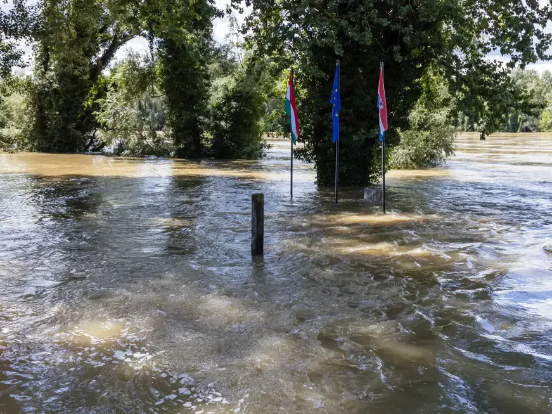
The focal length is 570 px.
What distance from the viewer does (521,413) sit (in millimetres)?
4304

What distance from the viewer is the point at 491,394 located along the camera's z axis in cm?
465

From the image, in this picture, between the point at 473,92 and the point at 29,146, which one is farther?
the point at 29,146

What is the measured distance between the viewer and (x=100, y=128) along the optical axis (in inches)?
1589

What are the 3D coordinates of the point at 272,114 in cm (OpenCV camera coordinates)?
(-12, -363, 2227)

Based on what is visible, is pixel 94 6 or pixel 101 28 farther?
pixel 101 28

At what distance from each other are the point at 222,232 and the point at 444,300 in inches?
228

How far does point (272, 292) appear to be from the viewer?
764cm

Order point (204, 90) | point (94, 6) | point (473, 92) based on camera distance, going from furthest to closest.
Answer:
point (204, 90), point (94, 6), point (473, 92)

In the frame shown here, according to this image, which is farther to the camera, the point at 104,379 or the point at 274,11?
the point at 274,11

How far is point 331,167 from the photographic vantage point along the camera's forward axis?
19338 mm

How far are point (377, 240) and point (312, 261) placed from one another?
84.7 inches

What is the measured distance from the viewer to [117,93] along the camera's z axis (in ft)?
115

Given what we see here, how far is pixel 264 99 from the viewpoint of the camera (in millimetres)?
33150

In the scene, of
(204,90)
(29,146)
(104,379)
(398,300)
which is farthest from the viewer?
(29,146)

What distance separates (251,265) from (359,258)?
182 centimetres

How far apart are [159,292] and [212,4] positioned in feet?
41.6

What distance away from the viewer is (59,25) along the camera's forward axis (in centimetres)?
2127

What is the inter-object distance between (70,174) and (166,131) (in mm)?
11149

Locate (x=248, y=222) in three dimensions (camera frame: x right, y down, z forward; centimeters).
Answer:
(-61, 36, 1293)

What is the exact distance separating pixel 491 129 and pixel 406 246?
30.0 feet

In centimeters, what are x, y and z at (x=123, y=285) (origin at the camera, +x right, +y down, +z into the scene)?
(-209, 108, 801)

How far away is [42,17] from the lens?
2025 cm
